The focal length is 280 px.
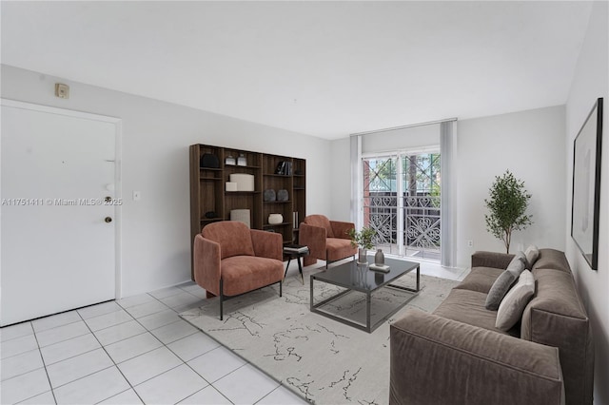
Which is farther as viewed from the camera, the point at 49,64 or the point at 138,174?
the point at 138,174

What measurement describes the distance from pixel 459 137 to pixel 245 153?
12.0ft

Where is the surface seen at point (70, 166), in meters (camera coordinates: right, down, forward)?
(-2.58, -0.39, 3.13)

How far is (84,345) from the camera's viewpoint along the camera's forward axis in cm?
243

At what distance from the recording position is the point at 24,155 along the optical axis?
285 centimetres

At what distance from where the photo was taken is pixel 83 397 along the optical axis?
181 cm

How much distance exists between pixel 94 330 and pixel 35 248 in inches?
43.0

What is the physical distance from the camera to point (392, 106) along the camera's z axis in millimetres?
4039

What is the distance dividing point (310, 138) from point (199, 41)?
13.0 ft

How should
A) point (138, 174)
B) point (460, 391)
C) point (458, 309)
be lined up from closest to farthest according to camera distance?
point (460, 391) < point (458, 309) < point (138, 174)

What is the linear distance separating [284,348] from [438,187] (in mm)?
4161

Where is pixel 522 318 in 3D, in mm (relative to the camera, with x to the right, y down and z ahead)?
(1203, 637, 1559)

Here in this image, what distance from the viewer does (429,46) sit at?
2406 mm

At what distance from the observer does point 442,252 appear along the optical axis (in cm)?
491

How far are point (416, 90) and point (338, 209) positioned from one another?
3500 millimetres

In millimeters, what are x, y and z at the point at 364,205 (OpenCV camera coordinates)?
(1335, 74, 6254)

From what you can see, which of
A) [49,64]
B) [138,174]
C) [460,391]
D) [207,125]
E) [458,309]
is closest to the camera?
[460,391]

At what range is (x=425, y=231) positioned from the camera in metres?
5.45

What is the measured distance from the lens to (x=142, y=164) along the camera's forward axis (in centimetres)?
364

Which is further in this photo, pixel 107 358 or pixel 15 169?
pixel 15 169

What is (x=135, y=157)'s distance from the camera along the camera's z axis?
3.58 meters

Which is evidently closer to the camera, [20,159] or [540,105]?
[20,159]

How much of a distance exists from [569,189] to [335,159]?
13.6 feet
